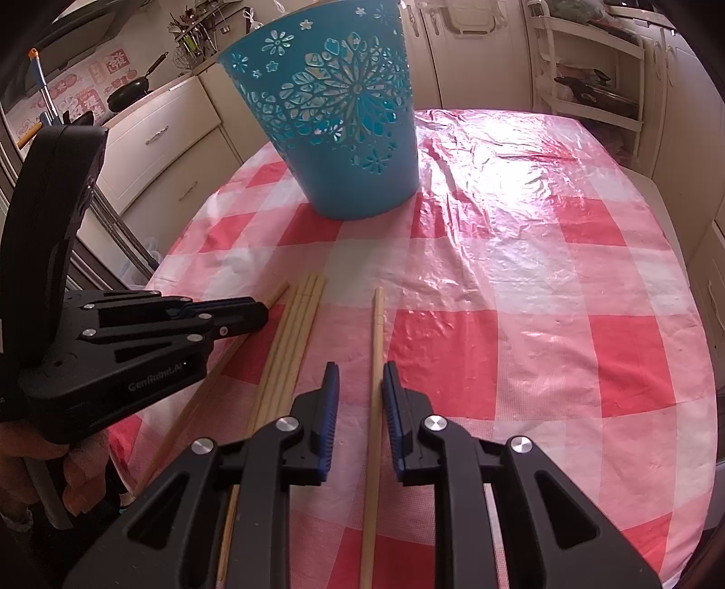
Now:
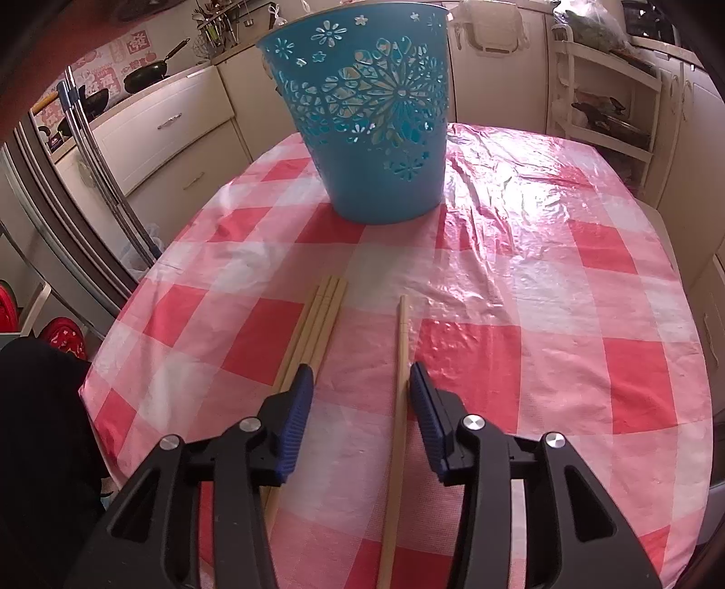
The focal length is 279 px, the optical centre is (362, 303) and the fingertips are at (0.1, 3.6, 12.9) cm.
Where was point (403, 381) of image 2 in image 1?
[378, 373]
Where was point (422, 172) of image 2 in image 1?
[391, 163]
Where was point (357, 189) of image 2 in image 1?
[330, 187]
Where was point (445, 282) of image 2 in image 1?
[419, 271]
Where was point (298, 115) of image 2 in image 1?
[264, 124]
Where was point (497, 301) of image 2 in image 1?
[473, 285]
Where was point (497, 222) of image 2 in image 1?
[473, 205]
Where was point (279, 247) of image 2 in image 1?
[263, 251]
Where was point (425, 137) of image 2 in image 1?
[389, 128]
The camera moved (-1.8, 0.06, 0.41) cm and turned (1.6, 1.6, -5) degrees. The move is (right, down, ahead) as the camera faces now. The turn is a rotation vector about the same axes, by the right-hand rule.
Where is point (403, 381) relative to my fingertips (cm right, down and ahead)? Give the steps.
In image 1: (378, 373)
Lens distortion: small
With the camera's turn undone = (378, 373) rotated by (-1.6, -1.6, 5) degrees = (364, 382)
Parallax in x = 364 - 403 = -39 px
Pixels from centre = 364 - 362 = 2 px
Depth = (focal length * move right - pixels from centre * move ahead) / parallax = (279 * (-1.8) - 2 * 0.41) / (-39) = (-502.2 - 0.82) / (-39) = -503.02 / (-39) = 12.9 cm
Right of the camera = (x - centre x) * depth / focal length = (403 - 362) * 12.9 / 279 = 1.9 cm
Down from the camera = (y - centre y) * depth / focal length = (381 - 303) * 12.9 / 279 = 3.6 cm
From the fingertips = (right, down, depth) - fingertips = (1.9, 3.6, 12.9) - (0.1, 3.6, 12.9) = (1.8, 0.0, 0.0) cm
Would closing now pinch that exact spot? yes
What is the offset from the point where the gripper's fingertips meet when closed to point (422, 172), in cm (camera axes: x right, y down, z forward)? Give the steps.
In image 1: (391, 163)
Lens distortion: small
With the camera's turn undone = (391, 163) rotated by (-1.6, -1.6, 5) degrees = (394, 176)
Parallax in x = 394 - 422 = -28 px
Pixels from centre = 394 - 362 = 32 px
Depth = (focal length * move right - pixels from centre * move ahead) / parallax = (279 * (-1.8) - 32 * 0.41) / (-28) = (-502.2 - 13.12) / (-28) = -515.32 / (-28) = 18.4 cm
Right of the camera ≈ 4.4 cm
Down from the camera ≈ -9.5 cm
From the fingertips = (right, down, depth) - fingertips = (4.4, -9.5, 18.4) - (0.1, 3.6, 12.9) = (4.3, -13.1, 5.5) cm
Would closing now pinch that exact spot? no
